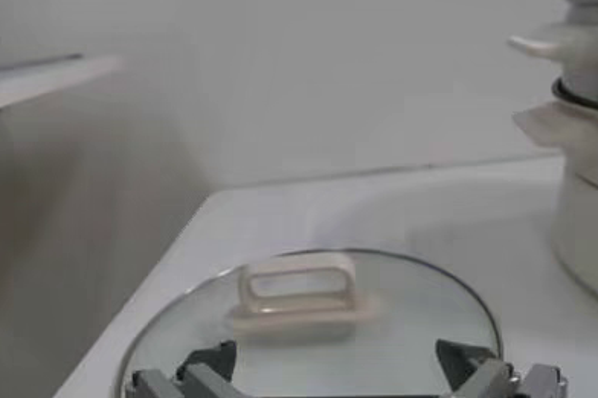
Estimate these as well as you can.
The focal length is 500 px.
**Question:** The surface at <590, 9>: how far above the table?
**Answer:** 208 mm

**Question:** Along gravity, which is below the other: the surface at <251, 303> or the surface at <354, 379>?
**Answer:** the surface at <354, 379>

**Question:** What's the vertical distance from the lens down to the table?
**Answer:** 236 mm

